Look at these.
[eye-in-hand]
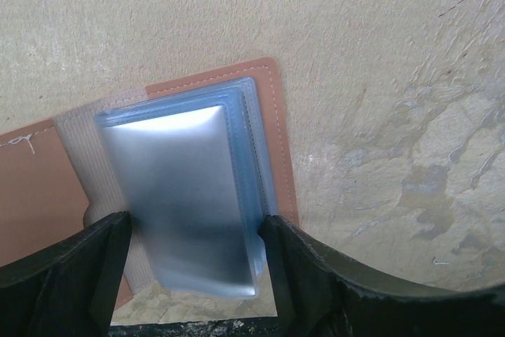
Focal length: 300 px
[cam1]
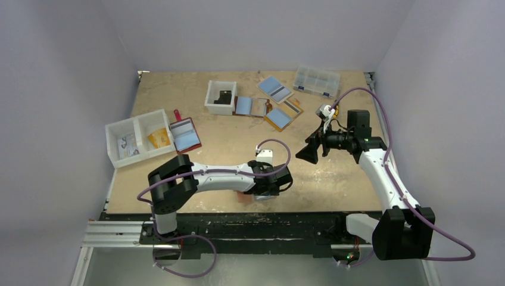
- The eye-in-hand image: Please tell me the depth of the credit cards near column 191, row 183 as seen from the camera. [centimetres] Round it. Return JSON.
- {"result_cm": 13}
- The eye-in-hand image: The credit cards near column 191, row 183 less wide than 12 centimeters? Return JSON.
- {"result": true}
